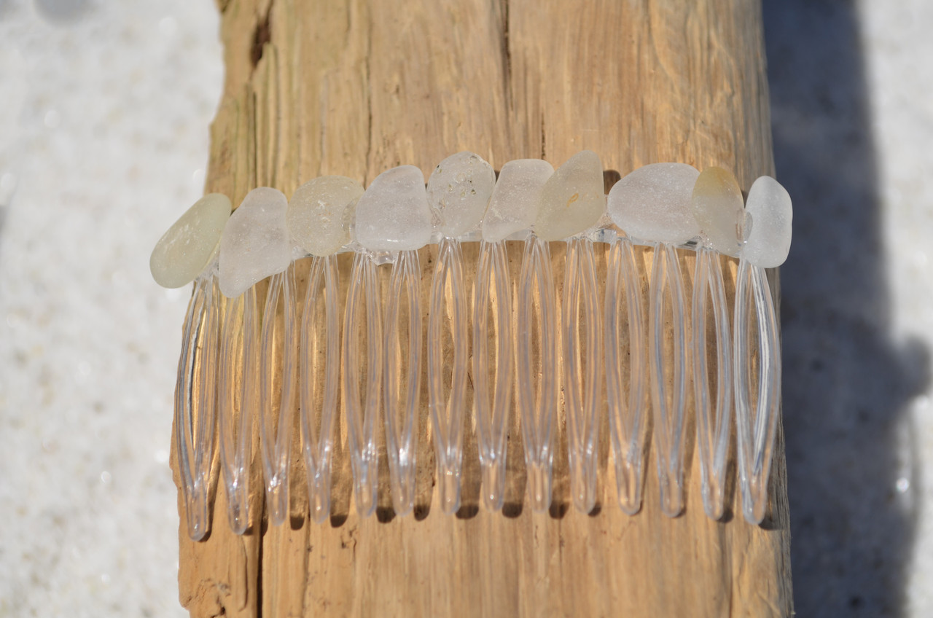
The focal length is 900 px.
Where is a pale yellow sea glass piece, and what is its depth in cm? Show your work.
Location: (190, 242)
Endpoints: (159, 284), (225, 195)
Apparent size = sqrt((225 - 159)^2 + (284 - 195)^2) = 111 px
Real size: about 1.4 cm
Distance = focal length * real size / apparent size = 900 * 1.4 / 111 = 11.4 cm
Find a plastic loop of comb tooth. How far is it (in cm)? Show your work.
Location: (436, 366)
Endpoints: (448, 239), (448, 511)
Apparent size = 511 - 239 = 272 px
Real size: about 3.2 cm
Distance = focal length * real size / apparent size = 900 * 3.2 / 272 = 10.6 cm
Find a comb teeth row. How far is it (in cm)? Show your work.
Location: (459, 301)
Endpoints: (184, 342), (772, 319)
Apparent size = sqrt((772 - 184)^2 + (342 - 319)^2) = 588 px
Real size: about 7.0 cm
Distance = focal length * real size / apparent size = 900 * 7.0 / 588 = 10.7 cm
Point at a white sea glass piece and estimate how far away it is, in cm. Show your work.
Location: (254, 242)
Endpoints: (232, 296), (274, 189)
Apparent size = sqrt((274 - 232)^2 + (296 - 189)^2) = 115 px
Real size: about 1.4 cm
Distance = focal length * real size / apparent size = 900 * 1.4 / 115 = 11.0 cm
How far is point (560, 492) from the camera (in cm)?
10.7
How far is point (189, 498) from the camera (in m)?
0.11
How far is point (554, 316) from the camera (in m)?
0.11
